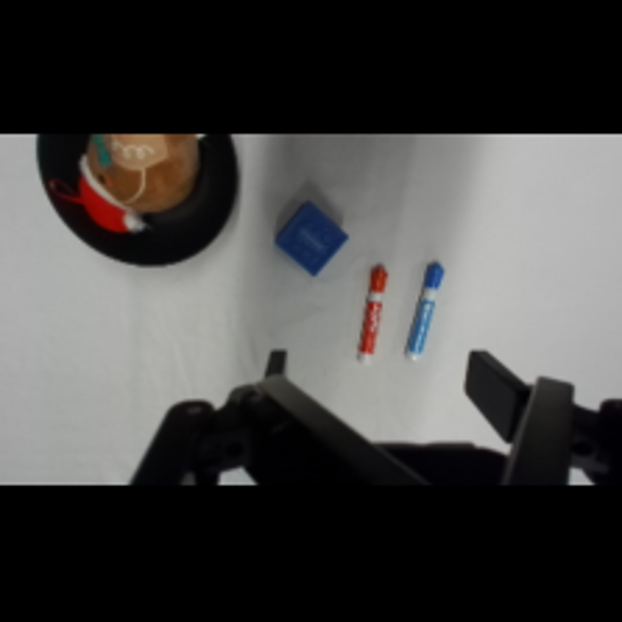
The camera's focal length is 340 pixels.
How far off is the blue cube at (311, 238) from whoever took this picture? 35.2 cm
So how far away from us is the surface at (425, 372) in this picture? 46.0 cm
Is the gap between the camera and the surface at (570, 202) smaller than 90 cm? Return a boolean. true
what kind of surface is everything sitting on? a plain white or light grey surface, maybe a cloth
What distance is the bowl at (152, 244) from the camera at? 35.5 cm
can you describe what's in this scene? a blue cube and two markers, one red and one blue, lie on a pale surface. at the top left there's a round black dish holding a brown rounded object with red, white and green parts, possibly a plush toy or ornament. the dark open gripper shows along the bottom.
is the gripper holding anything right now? no, its jaws are open and look empty.
